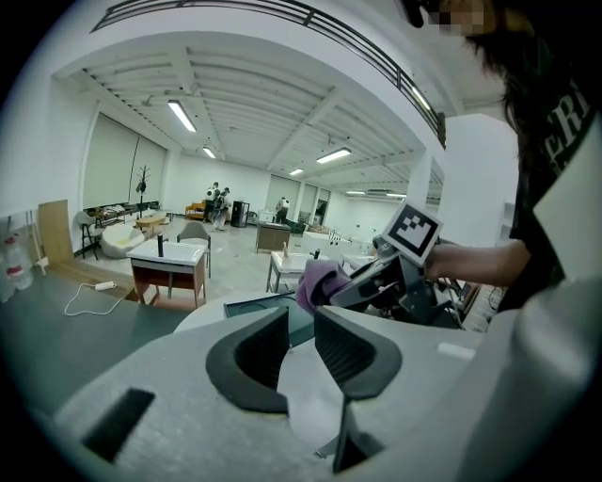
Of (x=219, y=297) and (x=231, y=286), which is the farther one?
(x=231, y=286)

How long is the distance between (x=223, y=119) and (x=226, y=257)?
3030 mm

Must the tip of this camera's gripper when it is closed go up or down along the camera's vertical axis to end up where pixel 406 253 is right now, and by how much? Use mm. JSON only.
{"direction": "up", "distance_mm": 33}

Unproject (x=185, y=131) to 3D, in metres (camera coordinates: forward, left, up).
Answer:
(2.762, 3.244, 2.979)

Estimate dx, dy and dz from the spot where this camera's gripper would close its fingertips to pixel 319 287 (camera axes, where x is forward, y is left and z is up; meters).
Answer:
(0.101, -0.020, -0.024)

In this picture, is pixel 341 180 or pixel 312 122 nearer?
pixel 312 122

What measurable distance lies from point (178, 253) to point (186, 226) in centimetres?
125.6

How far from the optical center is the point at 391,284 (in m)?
0.169

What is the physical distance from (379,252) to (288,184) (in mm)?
5080

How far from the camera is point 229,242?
142.07 inches

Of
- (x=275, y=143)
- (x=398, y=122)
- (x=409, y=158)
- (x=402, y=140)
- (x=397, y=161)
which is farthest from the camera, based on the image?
(x=275, y=143)

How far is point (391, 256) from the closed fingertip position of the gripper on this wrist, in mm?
129

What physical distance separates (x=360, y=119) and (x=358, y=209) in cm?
318.3

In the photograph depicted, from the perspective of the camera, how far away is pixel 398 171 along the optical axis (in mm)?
3172

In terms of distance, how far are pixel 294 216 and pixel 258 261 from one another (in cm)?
254.0

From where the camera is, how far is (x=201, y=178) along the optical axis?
442.1 centimetres

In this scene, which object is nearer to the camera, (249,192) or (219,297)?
(219,297)

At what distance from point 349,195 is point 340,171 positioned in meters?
0.967

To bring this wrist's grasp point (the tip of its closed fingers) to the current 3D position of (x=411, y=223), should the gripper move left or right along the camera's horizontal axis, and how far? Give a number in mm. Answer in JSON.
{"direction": "right", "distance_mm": 132}

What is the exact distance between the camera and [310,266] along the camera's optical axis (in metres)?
0.219

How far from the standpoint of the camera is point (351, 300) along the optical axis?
19.0cm

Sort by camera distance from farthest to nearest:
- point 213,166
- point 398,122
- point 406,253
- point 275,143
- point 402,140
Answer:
point 213,166 > point 275,143 > point 402,140 > point 398,122 > point 406,253

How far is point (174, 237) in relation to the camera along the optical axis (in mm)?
2901

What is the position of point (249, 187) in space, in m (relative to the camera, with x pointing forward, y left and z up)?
(4.968, 1.922, 1.844)

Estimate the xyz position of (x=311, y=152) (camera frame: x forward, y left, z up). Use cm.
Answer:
(358.0, -28.6, 235.5)

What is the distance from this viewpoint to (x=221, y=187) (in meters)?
4.726

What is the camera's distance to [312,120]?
76.01 inches
